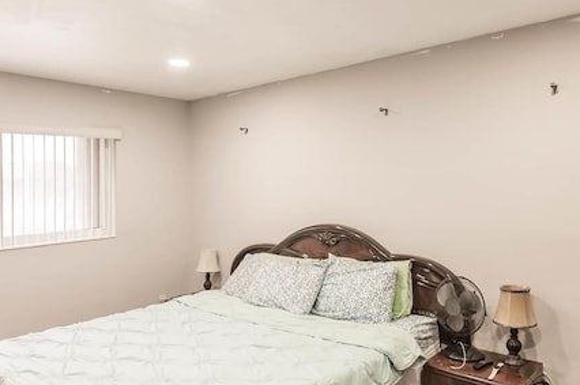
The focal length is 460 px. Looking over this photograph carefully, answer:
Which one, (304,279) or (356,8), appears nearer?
(356,8)

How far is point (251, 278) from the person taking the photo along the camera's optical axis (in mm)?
3557

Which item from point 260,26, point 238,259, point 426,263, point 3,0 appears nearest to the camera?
point 3,0

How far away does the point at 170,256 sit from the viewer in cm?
451

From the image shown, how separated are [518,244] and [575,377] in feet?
2.43

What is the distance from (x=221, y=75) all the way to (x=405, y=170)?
1.59 metres

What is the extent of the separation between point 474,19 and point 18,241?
3.51m

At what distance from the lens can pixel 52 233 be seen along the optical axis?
3.64 meters

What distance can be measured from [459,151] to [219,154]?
2260mm

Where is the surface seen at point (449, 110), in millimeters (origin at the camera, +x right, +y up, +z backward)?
(1023, 532, -3045)

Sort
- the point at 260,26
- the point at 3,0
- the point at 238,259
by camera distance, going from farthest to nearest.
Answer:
1. the point at 238,259
2. the point at 260,26
3. the point at 3,0

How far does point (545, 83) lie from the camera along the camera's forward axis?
8.84 feet

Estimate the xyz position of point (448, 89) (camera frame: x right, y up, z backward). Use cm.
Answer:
(102, 67, -304)

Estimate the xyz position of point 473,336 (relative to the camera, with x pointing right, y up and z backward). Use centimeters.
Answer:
(112, -89, -299)

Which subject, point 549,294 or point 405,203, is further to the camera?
point 405,203

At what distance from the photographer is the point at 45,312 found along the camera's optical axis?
351 centimetres

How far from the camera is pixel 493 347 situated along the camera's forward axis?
115 inches

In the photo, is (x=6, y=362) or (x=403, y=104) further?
(x=403, y=104)

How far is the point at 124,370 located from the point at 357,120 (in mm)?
2324

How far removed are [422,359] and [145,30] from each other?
8.00 ft

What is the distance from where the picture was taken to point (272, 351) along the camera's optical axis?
2.42 m

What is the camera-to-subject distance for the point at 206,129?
4533mm

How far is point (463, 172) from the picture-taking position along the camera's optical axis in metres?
3.00
